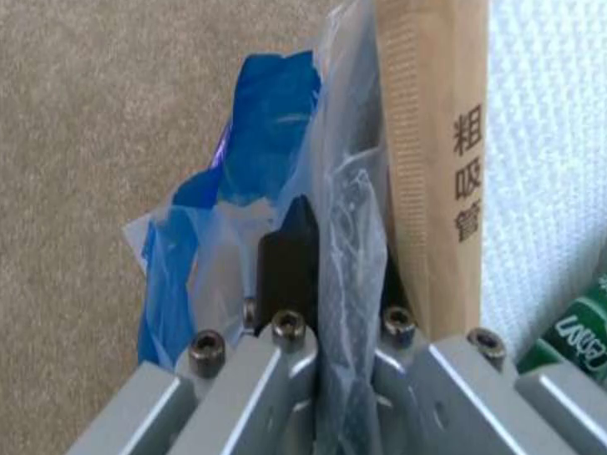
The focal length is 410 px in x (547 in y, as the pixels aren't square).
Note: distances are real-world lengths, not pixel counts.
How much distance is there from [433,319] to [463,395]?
2.9 centimetres

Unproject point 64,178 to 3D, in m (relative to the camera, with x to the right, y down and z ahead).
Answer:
(-0.220, -0.034, 0.359)

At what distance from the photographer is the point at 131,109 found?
15.69 inches

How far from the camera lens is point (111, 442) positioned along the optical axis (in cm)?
6.7

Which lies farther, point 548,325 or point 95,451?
point 548,325

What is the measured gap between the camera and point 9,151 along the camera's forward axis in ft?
1.155

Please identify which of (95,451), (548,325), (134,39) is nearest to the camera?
(95,451)

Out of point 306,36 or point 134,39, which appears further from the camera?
point 306,36

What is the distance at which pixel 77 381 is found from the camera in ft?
1.025

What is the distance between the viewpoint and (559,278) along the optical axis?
0.150 meters

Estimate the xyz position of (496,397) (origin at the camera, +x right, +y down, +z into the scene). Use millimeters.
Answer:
(35, 23, 76)

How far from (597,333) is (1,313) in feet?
1.260

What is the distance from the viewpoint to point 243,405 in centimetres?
7.5

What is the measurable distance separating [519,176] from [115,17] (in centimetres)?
43.7

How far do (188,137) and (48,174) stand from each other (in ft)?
0.429

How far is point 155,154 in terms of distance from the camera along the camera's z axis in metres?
0.391

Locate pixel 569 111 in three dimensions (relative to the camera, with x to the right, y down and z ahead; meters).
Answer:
(0.076, -0.025, 0.121)

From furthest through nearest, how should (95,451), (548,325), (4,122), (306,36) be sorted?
(306,36)
(4,122)
(548,325)
(95,451)

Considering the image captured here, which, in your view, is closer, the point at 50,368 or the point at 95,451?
the point at 95,451

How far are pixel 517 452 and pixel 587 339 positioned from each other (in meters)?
0.105

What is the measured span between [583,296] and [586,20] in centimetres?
7.8

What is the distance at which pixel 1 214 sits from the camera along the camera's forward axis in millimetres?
334

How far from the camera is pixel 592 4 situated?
10.9 cm
